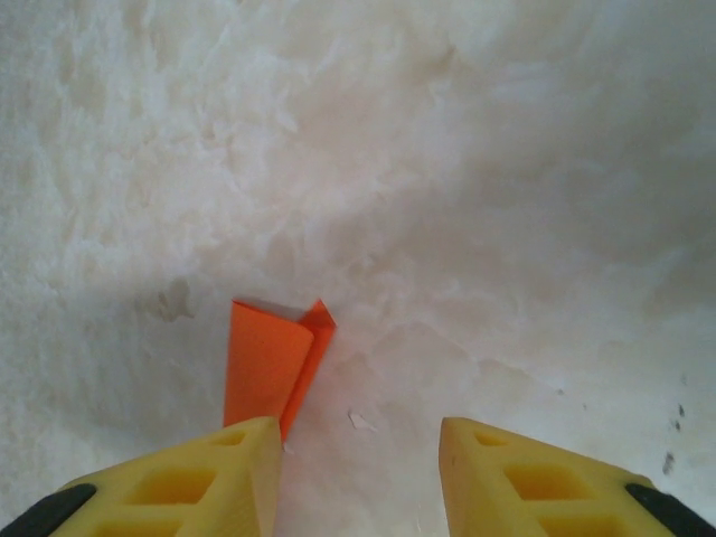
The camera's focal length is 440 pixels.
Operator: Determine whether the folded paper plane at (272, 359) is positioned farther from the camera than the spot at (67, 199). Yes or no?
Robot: no
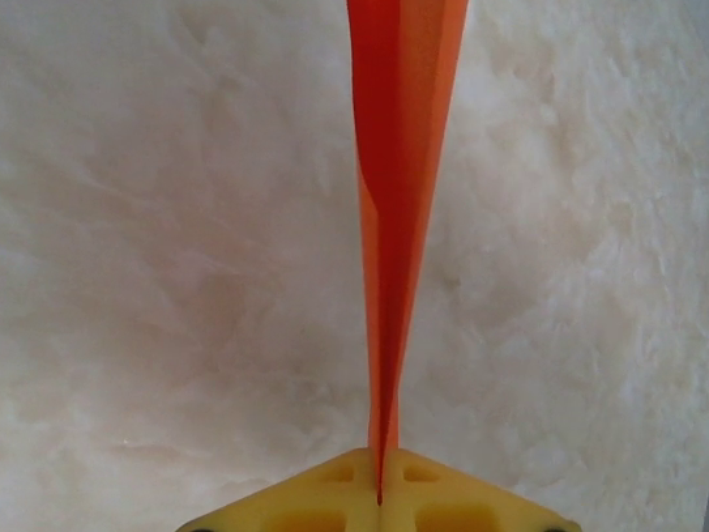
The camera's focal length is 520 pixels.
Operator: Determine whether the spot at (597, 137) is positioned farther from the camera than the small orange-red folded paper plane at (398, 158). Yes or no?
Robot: yes
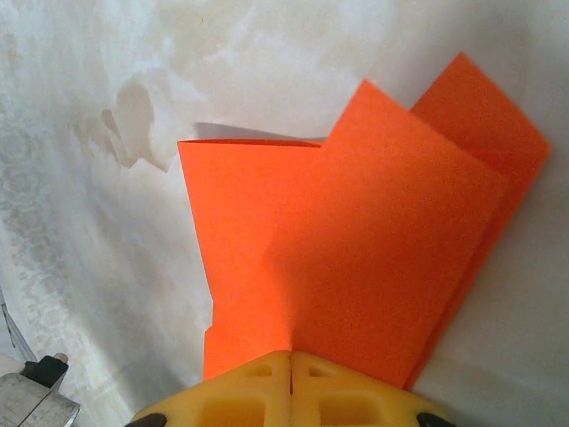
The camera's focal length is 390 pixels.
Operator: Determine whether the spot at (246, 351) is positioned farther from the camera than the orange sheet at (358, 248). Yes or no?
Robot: yes
